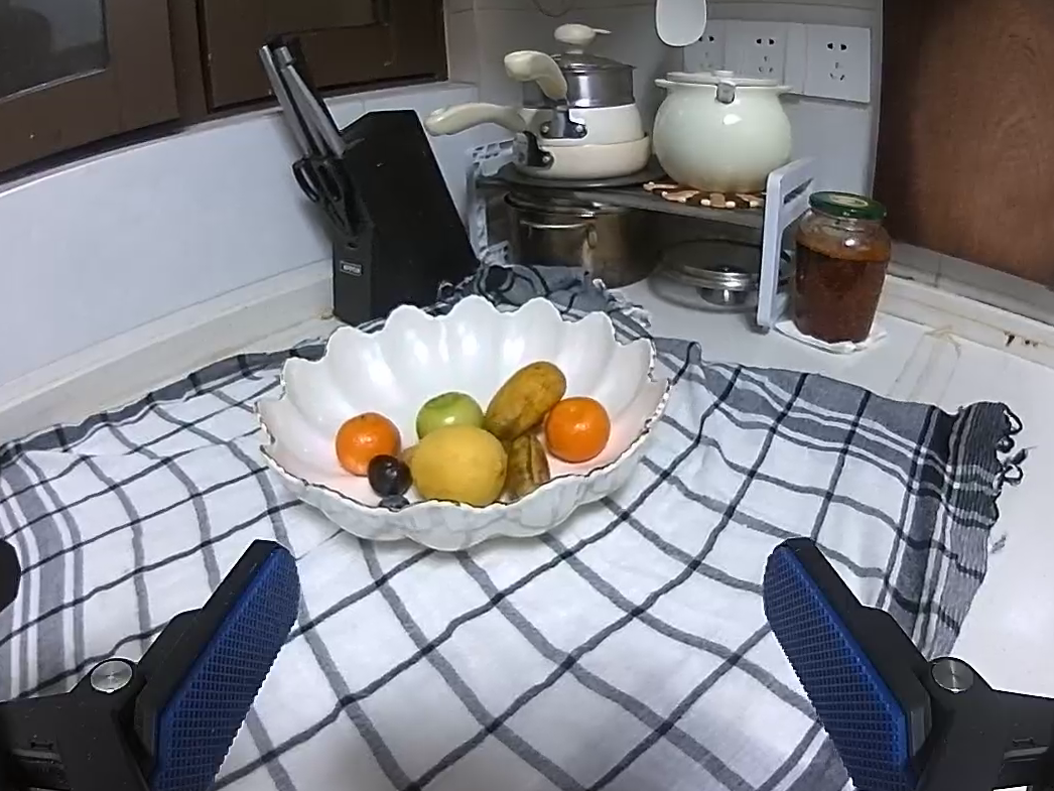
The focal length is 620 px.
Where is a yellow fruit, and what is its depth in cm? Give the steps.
Pixel: (456, 465)
Edge pixels: (411, 456), (505, 471)
Size in pixels = √((505 − 411)² + (471 − 456)²) = 95 px
Actual size ≈ 6.0 cm
Distance = focal length × actual size ÷ size in pixels = 620 × 6.0 ÷ 95 = 39.2 cm
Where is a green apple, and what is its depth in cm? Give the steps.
Pixel: (450, 409)
Edge pixels: (416, 419), (480, 406)
Size in pixels = √((480 − 416)² + (419 − 406)²) = 65 px
Actual size ≈ 4.6 cm
Distance = focal length × actual size ÷ size in pixels = 620 × 4.6 ÷ 65 = 43.9 cm
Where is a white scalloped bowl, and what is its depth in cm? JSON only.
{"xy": [422, 355], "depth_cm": 53.8}
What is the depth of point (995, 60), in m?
0.450
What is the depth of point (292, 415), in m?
0.437
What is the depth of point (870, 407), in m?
0.473
